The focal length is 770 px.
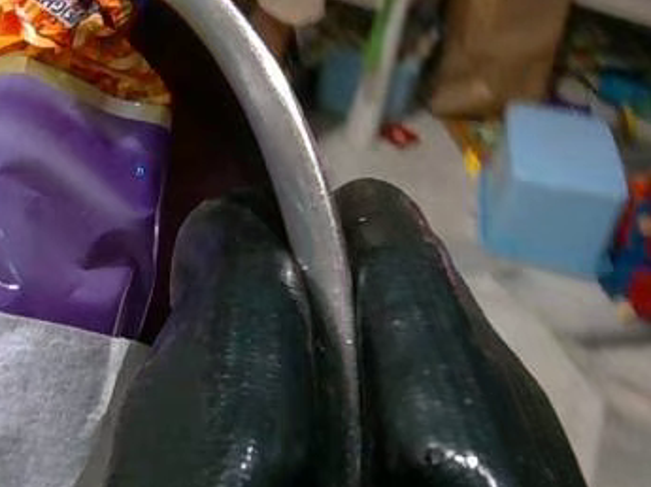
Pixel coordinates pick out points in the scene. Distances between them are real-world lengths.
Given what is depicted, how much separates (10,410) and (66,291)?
0.017m

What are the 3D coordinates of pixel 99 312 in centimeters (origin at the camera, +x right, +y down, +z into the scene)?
(-3.1, 0.9, 10.4)

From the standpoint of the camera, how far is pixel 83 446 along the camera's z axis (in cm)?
10.2

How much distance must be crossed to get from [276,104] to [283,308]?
0.029 metres

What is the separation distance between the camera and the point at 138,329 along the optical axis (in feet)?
0.359

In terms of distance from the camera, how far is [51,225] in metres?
0.102

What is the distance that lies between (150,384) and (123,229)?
0.145 ft

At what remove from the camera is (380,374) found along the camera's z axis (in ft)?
0.218

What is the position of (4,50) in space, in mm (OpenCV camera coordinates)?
(-47, -28, 106)

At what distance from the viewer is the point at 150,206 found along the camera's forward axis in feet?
0.366

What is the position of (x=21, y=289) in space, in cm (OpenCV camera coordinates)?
(-4.0, 0.6, 9.8)

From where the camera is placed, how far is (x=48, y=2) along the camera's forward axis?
11.0 cm

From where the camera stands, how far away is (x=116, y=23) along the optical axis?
0.366ft

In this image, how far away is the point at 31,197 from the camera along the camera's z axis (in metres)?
0.101

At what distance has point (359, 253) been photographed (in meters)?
0.082
